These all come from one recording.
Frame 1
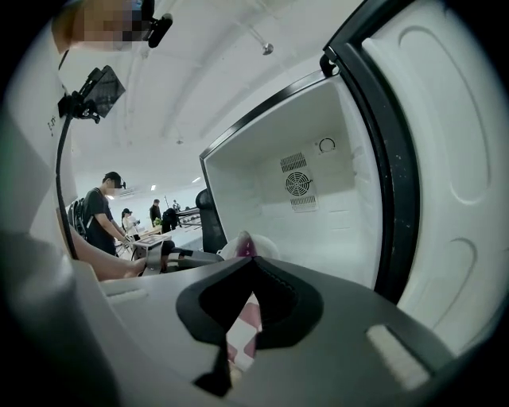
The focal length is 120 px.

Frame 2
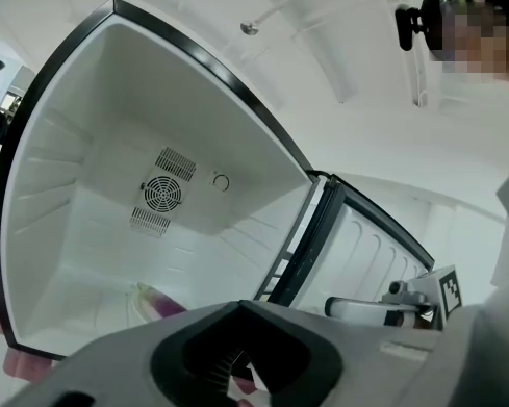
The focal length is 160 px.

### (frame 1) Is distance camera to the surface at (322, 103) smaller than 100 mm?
no

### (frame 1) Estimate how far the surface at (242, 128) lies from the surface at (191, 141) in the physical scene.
about 4837 mm

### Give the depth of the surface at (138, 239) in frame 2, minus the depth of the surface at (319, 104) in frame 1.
134 mm

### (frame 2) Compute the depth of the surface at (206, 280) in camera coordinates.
about 384 mm

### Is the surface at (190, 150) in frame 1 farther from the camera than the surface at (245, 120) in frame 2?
yes

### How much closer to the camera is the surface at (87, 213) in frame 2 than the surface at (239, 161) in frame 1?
188 mm

